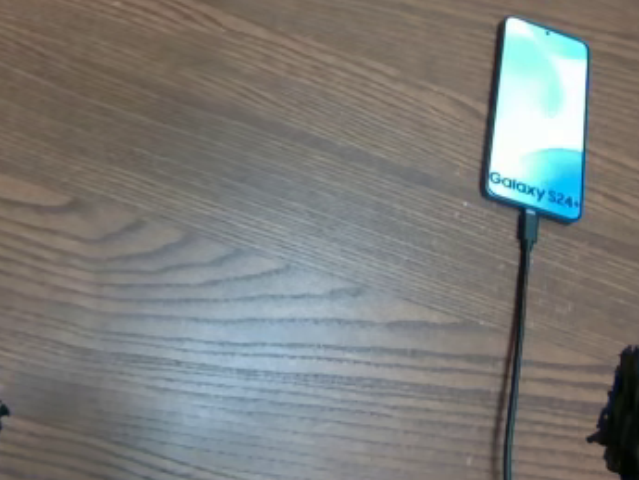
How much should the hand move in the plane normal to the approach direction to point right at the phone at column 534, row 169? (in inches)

The alignment correction needed for the phone at column 534, row 169 in gripper coordinates is 7.0 in right and 4.1 in down.

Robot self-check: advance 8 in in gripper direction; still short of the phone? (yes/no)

yes

